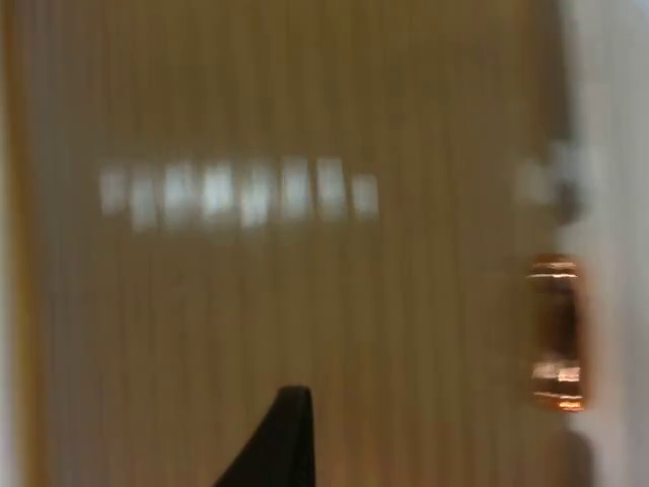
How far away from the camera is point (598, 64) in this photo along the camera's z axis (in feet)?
0.68

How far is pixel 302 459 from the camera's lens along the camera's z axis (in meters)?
0.10

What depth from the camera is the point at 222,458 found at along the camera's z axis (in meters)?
0.22

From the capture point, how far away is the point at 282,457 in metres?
0.09

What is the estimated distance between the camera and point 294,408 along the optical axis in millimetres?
106

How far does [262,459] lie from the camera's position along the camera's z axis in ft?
0.29

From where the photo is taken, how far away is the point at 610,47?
0.21 metres

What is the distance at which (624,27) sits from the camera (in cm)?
21.2
